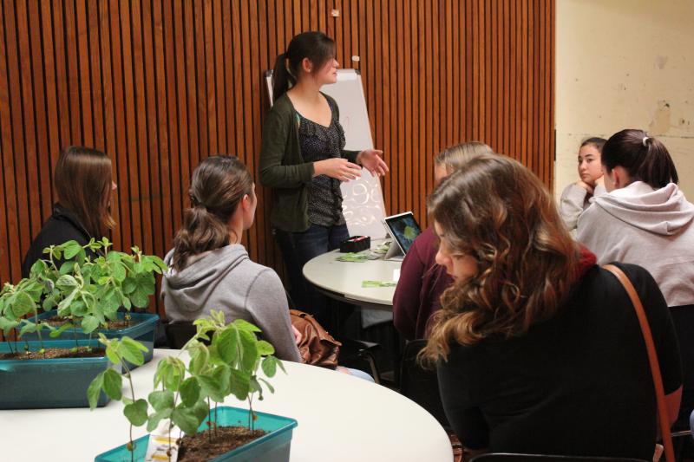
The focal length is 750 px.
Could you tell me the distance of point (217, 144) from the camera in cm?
506

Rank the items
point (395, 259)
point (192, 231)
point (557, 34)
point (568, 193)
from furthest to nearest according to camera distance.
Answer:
point (557, 34), point (568, 193), point (395, 259), point (192, 231)

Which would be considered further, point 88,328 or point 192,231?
point 192,231

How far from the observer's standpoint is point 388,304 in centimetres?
311

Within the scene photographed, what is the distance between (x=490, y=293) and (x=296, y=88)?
3434mm

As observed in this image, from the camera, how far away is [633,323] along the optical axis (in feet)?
5.23

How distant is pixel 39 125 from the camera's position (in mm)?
4367

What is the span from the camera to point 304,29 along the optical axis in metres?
5.41

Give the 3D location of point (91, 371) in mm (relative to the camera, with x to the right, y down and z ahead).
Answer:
(-593, 326, 1732)

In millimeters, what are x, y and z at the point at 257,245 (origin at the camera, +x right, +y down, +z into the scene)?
(-638, 105, 5309)

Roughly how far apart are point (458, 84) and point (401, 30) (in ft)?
2.42

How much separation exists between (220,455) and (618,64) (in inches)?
277

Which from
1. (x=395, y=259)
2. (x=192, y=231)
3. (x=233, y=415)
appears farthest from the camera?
(x=395, y=259)

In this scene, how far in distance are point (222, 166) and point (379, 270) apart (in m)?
1.35

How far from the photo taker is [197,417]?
119cm

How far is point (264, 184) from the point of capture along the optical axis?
4719mm

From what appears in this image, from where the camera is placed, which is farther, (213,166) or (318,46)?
(318,46)

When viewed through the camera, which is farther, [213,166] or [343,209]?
[343,209]

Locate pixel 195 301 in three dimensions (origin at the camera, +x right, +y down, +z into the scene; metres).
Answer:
(-0.49, 0.23, 2.40)

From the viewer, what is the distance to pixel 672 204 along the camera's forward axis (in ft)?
9.19

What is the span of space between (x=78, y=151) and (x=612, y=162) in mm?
2320

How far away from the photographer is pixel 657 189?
9.84 ft

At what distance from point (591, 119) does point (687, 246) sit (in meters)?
4.67
